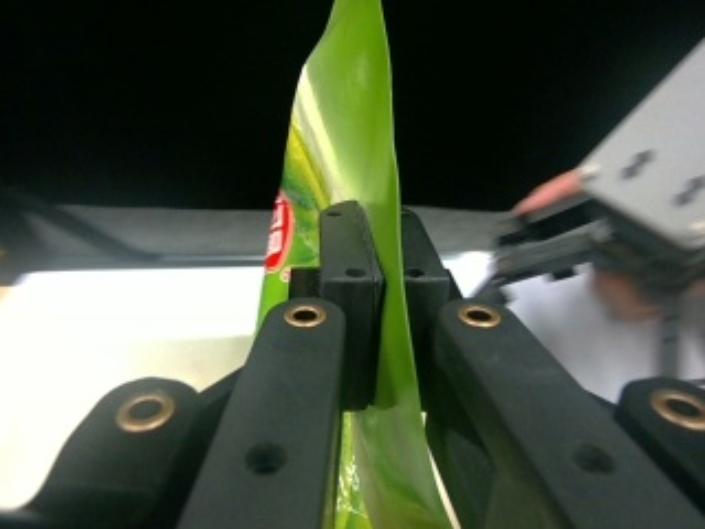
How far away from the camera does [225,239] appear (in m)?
1.288

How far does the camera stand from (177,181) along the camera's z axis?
123.1 centimetres

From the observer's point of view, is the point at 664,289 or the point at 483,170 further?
the point at 483,170

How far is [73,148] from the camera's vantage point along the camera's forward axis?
1144 millimetres

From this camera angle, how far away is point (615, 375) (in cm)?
30.4

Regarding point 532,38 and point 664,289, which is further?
point 532,38

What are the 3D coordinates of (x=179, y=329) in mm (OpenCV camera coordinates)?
(-129, 49, 353)

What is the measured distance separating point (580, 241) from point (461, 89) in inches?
35.03

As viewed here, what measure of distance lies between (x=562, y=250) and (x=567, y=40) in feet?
3.052

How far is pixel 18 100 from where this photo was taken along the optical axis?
3.431ft

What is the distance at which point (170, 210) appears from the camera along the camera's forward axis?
4.525ft

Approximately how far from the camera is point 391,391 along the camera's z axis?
8.8 centimetres

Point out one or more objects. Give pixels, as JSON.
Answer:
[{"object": "green bag", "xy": [353, 166]}]

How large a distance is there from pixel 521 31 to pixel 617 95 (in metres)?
0.287

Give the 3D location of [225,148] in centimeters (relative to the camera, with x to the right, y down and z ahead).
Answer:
(-31.4, -28.6, 117.1)

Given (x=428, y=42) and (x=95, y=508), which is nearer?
(x=95, y=508)

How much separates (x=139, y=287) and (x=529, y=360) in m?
0.376

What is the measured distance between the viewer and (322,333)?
72 mm
